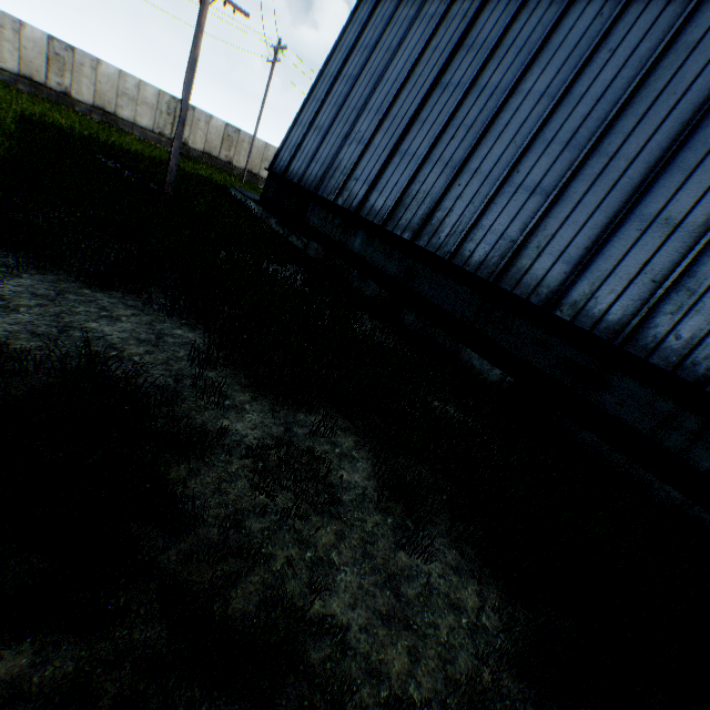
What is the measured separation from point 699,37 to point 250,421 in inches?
432

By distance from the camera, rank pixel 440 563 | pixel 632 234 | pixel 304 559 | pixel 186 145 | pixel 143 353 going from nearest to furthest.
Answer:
1. pixel 304 559
2. pixel 440 563
3. pixel 143 353
4. pixel 632 234
5. pixel 186 145

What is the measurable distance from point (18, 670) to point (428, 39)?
52.9 ft

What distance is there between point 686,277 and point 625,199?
2017mm

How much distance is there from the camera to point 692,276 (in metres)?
6.18

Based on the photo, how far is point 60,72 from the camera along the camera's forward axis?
22.7 m

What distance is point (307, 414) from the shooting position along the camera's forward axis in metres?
4.63

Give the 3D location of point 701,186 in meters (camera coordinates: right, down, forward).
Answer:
(6.24, -3.03, 6.39)

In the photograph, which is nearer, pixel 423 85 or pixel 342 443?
pixel 342 443

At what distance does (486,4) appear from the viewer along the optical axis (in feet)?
34.8

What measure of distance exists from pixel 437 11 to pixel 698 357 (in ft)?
43.8

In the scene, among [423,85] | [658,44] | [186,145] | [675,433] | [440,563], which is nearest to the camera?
[440,563]

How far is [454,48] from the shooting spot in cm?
1086

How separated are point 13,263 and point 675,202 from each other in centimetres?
1070

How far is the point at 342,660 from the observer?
2.35m

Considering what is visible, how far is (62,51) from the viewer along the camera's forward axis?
22.3 m

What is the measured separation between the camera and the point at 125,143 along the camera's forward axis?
17750 millimetres

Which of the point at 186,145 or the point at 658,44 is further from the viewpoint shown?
the point at 186,145

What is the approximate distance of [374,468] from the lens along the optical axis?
162 inches

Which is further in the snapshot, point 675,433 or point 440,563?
point 675,433

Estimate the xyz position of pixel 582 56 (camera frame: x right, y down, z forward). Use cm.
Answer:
(537, -704, 836)

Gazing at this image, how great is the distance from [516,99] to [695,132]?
4.17m

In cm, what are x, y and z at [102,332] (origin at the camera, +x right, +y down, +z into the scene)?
(-312, -28, 438)
